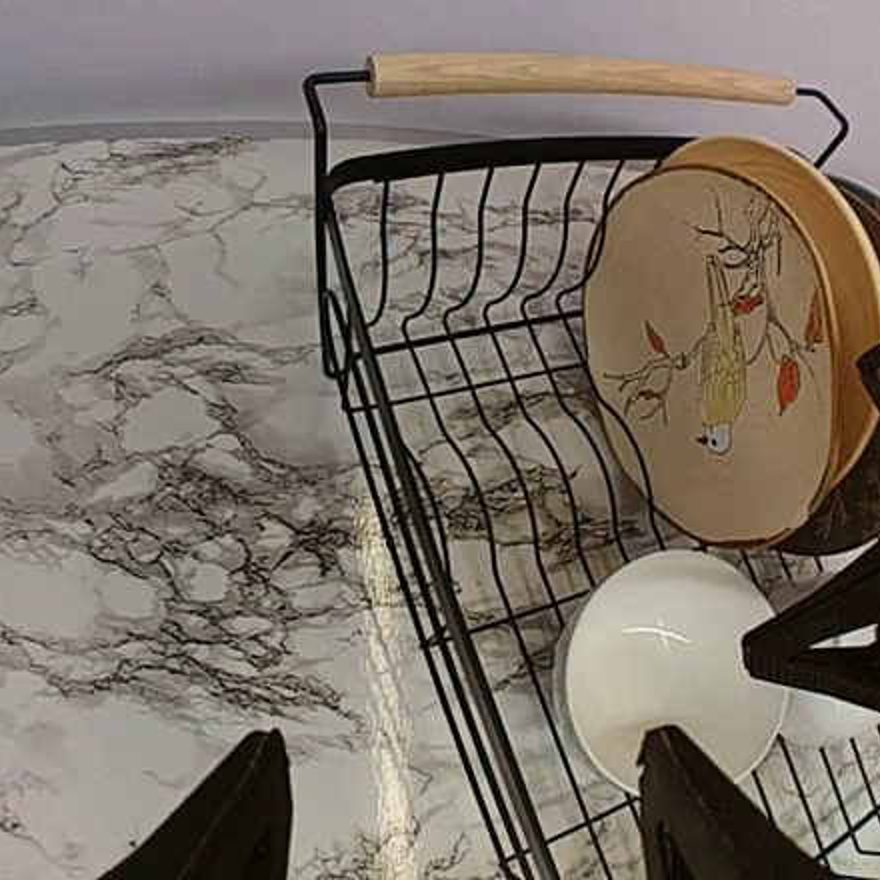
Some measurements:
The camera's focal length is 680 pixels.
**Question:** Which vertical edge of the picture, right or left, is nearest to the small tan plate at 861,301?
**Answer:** Right

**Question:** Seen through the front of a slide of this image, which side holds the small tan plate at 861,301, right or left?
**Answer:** Right

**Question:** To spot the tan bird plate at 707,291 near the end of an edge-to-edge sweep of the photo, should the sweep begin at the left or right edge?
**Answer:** Left

